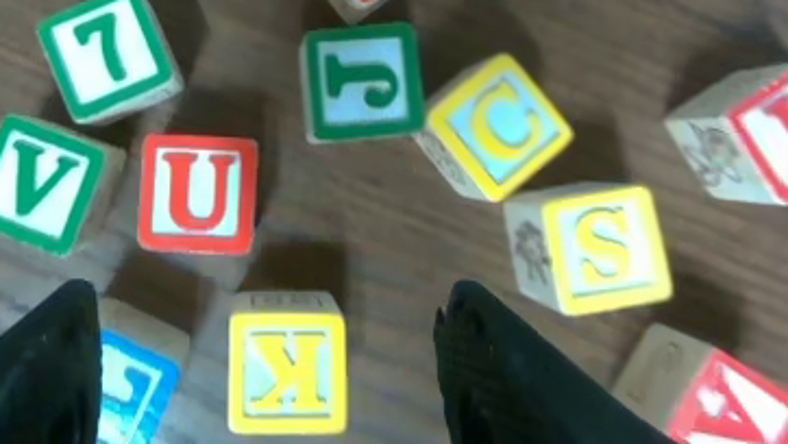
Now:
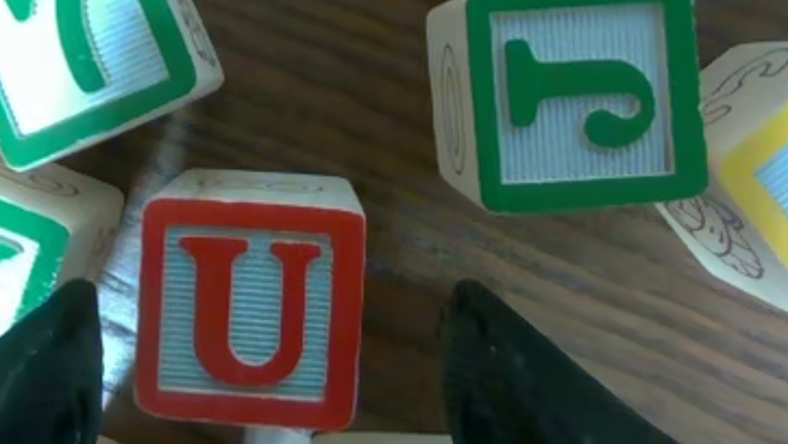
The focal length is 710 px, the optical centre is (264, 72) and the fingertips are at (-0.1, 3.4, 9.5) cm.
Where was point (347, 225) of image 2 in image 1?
[248, 146]
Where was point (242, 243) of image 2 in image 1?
[194, 156]
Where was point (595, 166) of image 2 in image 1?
[369, 115]
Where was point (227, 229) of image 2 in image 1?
[187, 149]
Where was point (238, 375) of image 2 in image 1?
[192, 223]
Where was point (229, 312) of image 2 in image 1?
[188, 190]
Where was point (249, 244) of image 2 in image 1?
[198, 157]
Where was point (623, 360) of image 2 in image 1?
[414, 247]
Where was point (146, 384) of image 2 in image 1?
[145, 228]
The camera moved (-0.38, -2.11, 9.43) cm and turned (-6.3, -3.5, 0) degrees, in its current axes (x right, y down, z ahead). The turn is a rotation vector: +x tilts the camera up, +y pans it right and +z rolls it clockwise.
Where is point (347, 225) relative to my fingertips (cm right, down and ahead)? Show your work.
In image 1: (248, 146)
Lens distortion: small
Without the rotation = (248, 146) rotated by (6.3, 3.5, 0) degrees = (291, 68)
Shift in y = 68 − 225 = -157 px
Pixels from centre = 68 − 72 = -4 px
Depth = (focal length × move down − pixels from centre × move ahead) / shift = (710 × (-2.11) − (-4) × 9.43) / (-157) = (-1498.1 − (-37.72)) / (-157) = -1460.38 / (-157) = 9.3 cm
Right of the camera = (x − centre x) × depth / focal length = (347 − 264) × 9.3 / 710 = 1.1 cm
Down from the camera = (y − centre y) × depth / focal length = (225 − 72) × 9.3 / 710 = 2.0 cm
From the fingertips = (right, down, depth) − fingertips = (1.1, 2.0, 9.3) − (-0.1, 3.4, 9.5) = (1.2, -1.4, -0.2) cm
Would closing now pinch that exact spot? maybe
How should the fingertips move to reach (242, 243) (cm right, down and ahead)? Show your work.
In image 1: (194, 156)
Lens distortion: small
Without the rotation = (194, 156) rotated by (6.3, 3.5, 0) degrees = (238, 77)
Shift in y = 77 − 243 = -166 px
Pixels from centre = 77 − 72 = 5 px
Depth = (focal length × move down − pixels from centre × move ahead) / shift = (710 × (-2.11) − 5 × 9.43) / (-166) = (-1498.1 − 47.15) / (-166) = -1545.25 / (-166) = 9.3 cm
Right of the camera = (x − centre x) × depth / focal length = (242 − 264) × 9.3 / 710 = -0.3 cm
Down from the camera = (y − centre y) × depth / focal length = (243 − 72) × 9.3 / 710 = 2.2 cm
From the fingertips = (right, down, depth) − fingertips = (-0.3, 2.2, 9.3) − (-0.1, 3.4, 9.5) = (-0.2, -1.2, -0.2) cm
Would closing now pinch that exact spot? maybe
